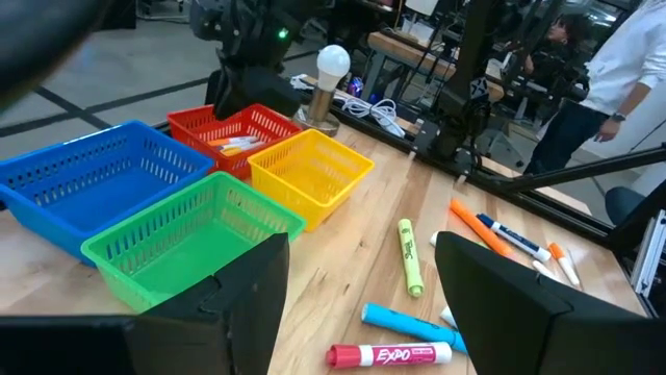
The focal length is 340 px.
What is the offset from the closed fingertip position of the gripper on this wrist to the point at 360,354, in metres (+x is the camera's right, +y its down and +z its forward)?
(0.011, 0.120, 0.175)

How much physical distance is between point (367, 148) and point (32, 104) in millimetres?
2149

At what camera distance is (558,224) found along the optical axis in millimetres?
640

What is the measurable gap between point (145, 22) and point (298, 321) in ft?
13.948

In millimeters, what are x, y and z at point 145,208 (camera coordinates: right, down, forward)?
(-162, 15, 285)

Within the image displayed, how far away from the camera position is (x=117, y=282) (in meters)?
0.242

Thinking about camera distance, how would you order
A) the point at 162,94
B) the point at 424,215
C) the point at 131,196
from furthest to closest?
the point at 162,94
the point at 424,215
the point at 131,196

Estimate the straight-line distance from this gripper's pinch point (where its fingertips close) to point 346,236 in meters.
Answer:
0.319

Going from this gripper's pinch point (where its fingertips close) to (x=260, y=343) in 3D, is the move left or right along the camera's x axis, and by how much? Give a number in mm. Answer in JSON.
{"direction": "left", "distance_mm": 27}

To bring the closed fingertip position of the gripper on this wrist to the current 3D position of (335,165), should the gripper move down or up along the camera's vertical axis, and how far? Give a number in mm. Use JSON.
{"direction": "up", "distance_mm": 58}

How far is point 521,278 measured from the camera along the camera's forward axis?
0.237 feet

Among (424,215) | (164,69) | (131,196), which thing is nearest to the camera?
(131,196)

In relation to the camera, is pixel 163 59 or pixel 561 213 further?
pixel 163 59

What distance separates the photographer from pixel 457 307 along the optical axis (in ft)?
0.303

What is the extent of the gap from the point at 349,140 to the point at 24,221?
0.490 meters

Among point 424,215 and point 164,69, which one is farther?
point 164,69

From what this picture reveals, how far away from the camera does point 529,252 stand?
0.520 m

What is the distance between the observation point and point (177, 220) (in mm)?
320

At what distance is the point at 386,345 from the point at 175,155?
296mm

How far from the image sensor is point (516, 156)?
3328 mm

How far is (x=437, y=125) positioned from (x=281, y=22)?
0.539 meters

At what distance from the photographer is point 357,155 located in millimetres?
487

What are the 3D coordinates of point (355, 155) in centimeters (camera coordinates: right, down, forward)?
(2.9, -5.1, 48.8)

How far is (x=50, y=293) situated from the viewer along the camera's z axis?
0.856 feet

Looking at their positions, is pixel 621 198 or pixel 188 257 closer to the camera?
pixel 188 257

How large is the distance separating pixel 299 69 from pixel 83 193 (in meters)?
3.565

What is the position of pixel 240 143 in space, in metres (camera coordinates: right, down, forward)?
(-0.139, -0.070, 0.499)
